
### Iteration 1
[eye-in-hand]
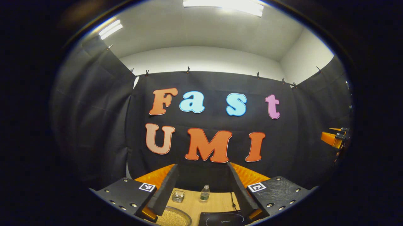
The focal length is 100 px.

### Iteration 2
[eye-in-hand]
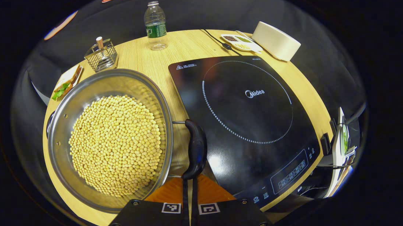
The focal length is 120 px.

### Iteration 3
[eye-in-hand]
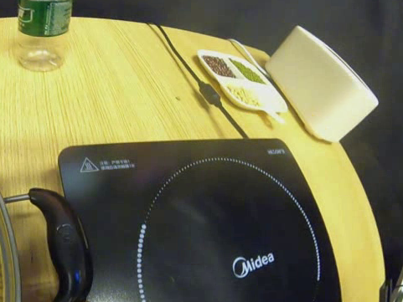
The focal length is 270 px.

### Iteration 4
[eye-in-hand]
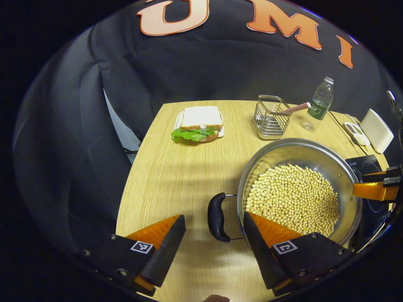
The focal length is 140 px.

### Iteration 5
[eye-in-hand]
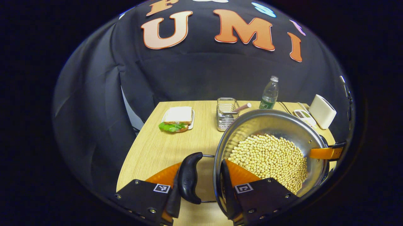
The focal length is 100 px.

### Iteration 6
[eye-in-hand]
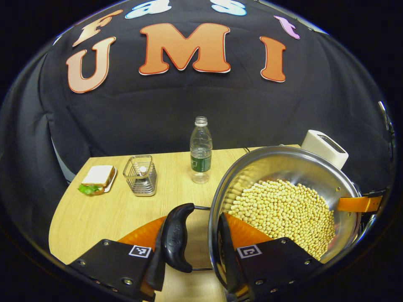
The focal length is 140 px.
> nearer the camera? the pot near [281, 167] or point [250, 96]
the pot near [281, 167]
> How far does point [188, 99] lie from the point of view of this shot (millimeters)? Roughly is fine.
500 mm
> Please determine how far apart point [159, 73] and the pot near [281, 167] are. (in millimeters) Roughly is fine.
511 mm
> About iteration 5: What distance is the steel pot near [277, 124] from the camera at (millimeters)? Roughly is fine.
185 mm
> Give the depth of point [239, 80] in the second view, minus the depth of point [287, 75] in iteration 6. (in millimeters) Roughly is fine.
-215 mm
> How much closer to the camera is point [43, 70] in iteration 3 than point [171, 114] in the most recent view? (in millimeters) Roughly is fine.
257 mm
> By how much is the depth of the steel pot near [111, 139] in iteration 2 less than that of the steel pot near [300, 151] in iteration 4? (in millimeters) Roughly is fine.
67 mm
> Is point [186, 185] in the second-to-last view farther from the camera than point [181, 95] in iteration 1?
no
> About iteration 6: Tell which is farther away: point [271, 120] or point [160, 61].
point [271, 120]
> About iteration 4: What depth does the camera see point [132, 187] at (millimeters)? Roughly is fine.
269 mm
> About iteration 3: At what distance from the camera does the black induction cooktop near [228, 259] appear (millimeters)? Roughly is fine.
177 mm
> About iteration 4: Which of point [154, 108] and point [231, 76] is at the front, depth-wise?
point [231, 76]
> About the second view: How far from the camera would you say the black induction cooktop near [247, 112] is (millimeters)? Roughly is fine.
172 mm
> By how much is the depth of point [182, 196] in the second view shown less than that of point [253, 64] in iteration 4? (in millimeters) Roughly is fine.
315 mm
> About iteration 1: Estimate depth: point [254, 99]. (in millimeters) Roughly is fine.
778 mm
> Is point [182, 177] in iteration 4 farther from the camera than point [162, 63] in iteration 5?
no
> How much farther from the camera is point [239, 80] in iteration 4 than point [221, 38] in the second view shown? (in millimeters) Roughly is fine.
70 mm
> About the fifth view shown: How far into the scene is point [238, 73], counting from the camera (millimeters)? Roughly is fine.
485 mm
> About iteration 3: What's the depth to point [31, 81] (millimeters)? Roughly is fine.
250 mm
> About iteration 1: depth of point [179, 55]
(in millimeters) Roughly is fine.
1479 mm
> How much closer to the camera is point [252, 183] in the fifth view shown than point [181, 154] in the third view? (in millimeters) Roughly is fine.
153 mm
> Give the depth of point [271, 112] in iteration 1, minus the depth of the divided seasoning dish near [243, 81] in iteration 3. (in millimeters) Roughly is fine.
304 mm
